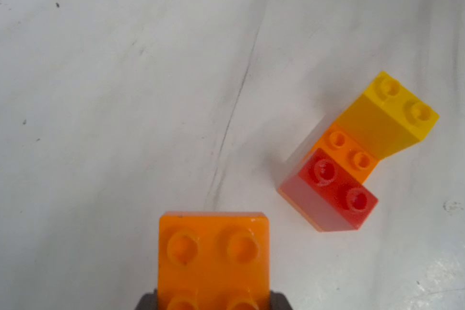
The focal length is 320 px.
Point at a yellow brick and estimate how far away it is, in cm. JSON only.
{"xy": [386, 120], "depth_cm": 14.5}
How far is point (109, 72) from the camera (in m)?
0.201
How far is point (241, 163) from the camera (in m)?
0.185
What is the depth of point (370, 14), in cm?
21.5
